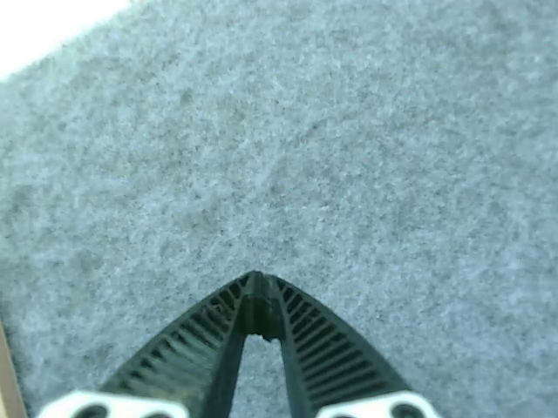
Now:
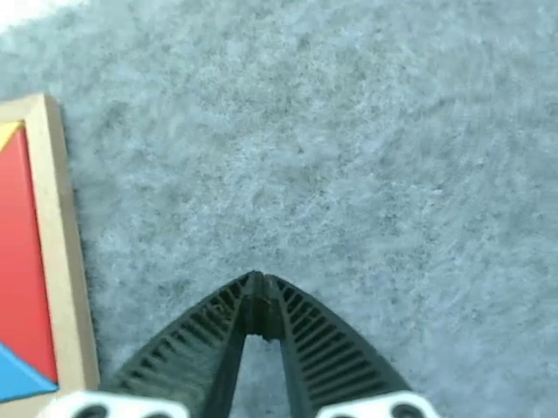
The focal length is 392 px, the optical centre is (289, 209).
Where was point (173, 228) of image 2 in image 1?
[89, 296]
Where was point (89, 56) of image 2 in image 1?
out of view
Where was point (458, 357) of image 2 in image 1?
hidden
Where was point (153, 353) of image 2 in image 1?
on the gripper
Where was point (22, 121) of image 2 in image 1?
out of view
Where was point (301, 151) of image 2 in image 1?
[197, 196]
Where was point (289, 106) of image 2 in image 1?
[180, 158]
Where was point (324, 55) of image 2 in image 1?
[203, 105]
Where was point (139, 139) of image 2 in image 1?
[45, 218]
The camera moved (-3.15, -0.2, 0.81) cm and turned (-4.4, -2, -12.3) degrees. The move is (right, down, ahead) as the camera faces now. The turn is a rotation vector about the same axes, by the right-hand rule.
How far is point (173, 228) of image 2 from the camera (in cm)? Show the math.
Same point in image 1: (89, 296)
Lens distortion: small
With the camera's turn undone = (89, 296) rotated by (4.4, 2, 12.3) degrees = (97, 222)
Shift in x = 97 - 173 = -76 px
Pixels from centre = 97 - 289 = -192 px
Depth = (focal length · move right - pixels from centre · move ahead) / shift = (392 · (-3.15) - (-192) · 0.81) / (-76) = (-1234.8 - (-155.52)) / (-76) = -1079.28 / (-76) = 14.2 cm
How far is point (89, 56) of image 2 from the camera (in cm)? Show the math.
Same point in image 1: out of view, so can't triangulate
Depth ≈ 16.1 cm
